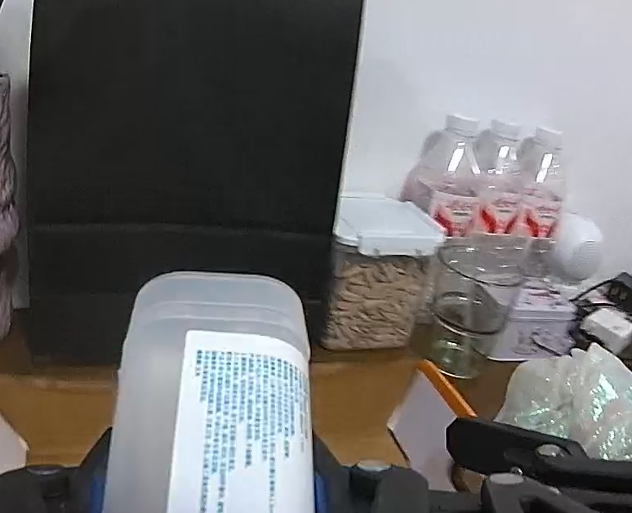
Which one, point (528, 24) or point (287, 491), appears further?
point (528, 24)

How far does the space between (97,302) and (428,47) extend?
40.9 cm

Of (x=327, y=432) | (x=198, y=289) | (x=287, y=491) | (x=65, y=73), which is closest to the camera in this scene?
(x=287, y=491)

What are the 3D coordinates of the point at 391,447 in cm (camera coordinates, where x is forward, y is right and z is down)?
(46.4, 6.3, 14.9)

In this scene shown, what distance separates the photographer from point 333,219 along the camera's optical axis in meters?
0.511

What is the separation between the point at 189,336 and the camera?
120 millimetres

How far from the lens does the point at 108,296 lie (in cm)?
48.7

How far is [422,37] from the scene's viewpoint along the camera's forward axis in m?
0.592

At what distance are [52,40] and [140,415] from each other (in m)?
0.382

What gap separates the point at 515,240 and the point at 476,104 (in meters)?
0.155

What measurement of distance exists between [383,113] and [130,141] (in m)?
0.277

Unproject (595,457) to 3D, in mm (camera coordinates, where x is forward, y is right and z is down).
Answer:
(171, 90, 60)

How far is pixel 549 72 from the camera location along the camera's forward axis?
647 mm

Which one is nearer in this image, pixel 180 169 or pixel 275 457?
pixel 275 457

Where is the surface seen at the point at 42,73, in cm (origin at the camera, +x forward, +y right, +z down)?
(40.6, -19.7, -14.0)

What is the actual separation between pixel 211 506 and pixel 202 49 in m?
0.399

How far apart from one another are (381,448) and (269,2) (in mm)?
353

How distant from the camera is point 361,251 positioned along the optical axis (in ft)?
1.745

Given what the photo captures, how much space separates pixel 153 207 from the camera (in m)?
0.473

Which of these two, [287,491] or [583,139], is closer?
[287,491]

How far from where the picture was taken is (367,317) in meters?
0.580

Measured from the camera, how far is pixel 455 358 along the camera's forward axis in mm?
587

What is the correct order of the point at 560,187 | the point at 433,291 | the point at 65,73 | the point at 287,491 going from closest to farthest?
the point at 287,491 < the point at 65,73 < the point at 433,291 < the point at 560,187
